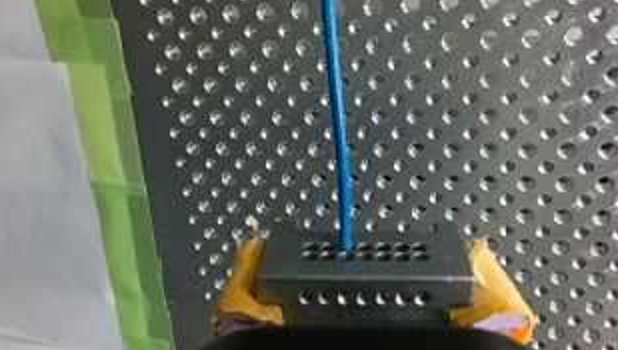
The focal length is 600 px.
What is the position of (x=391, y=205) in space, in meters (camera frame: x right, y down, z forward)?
(0.049, 0.018, 0.359)

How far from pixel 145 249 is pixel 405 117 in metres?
0.210

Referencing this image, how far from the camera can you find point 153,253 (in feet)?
1.407

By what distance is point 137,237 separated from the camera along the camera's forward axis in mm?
427

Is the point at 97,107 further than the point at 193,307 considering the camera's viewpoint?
No

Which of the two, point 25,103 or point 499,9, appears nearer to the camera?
point 499,9

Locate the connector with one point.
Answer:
(365, 271)

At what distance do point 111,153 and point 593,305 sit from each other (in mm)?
316

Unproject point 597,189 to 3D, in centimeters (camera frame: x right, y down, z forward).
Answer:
(15.7, 0.8, 31.8)

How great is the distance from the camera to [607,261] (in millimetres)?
333

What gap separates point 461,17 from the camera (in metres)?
0.302

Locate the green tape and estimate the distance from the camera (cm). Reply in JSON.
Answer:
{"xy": [113, 121], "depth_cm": 39.3}

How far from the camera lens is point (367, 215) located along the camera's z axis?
367 millimetres

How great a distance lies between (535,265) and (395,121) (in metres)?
0.120

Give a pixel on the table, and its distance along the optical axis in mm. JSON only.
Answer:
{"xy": [579, 121], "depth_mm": 306}

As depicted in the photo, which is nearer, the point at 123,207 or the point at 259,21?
the point at 259,21

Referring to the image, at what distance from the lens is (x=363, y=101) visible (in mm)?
341

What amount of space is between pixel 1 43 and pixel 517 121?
31.7 centimetres

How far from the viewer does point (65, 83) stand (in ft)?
1.285

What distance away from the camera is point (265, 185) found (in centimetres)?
37.9

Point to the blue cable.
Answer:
(337, 89)
